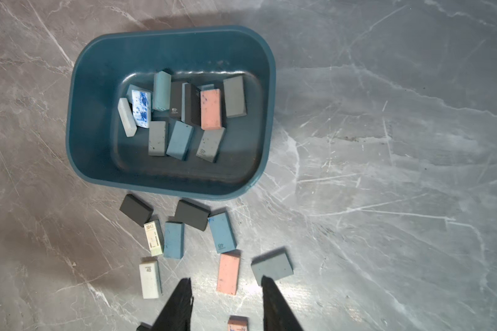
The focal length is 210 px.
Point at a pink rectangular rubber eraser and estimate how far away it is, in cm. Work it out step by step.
Pixel: (209, 96)
Edges: (209, 90), (211, 129)
Size in the image = sqrt((211 - 209)^2 + (129 - 90)^2) = 39 px
Actual size ≈ 4.5 cm
Depth = focal length * actual size / size in the image = 210 * 4.5 / 39 = 24.2 cm
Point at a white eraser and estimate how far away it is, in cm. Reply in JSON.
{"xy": [149, 267], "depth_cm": 28.6}
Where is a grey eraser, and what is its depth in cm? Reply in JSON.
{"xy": [157, 127], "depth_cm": 28.2}
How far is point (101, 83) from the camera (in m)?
0.282
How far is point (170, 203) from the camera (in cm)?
29.1
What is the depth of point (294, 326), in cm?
6.6
